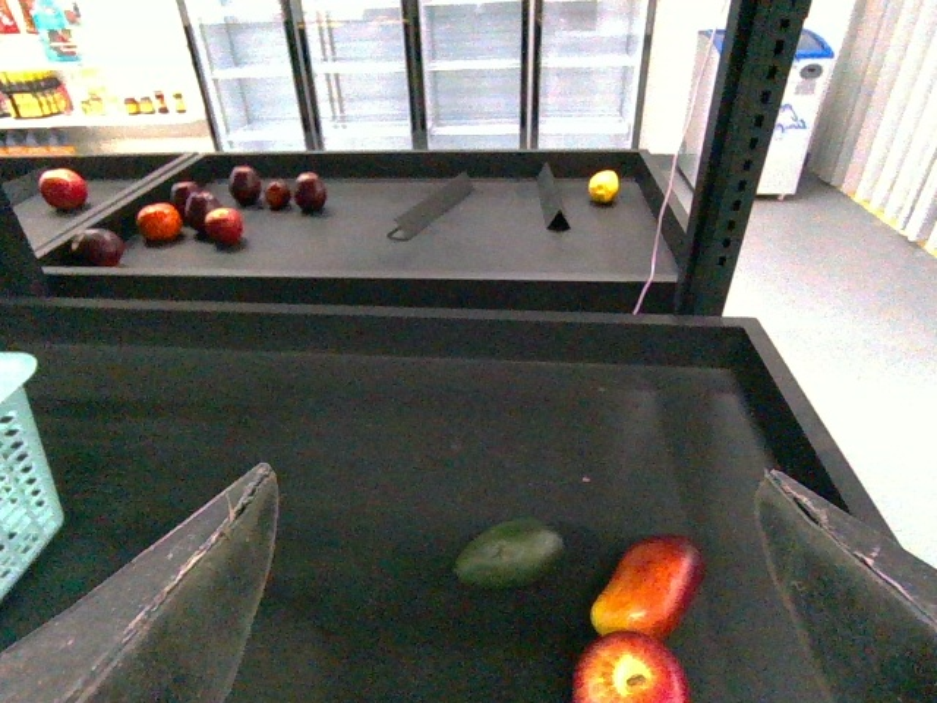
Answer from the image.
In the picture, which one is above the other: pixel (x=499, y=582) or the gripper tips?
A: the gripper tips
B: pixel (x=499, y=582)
A
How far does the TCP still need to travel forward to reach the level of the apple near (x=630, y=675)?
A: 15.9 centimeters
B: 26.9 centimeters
A
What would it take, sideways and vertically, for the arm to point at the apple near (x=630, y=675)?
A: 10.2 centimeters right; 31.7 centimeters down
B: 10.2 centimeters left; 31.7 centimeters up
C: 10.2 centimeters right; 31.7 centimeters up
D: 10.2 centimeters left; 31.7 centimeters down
A
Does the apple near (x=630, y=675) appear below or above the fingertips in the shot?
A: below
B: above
A
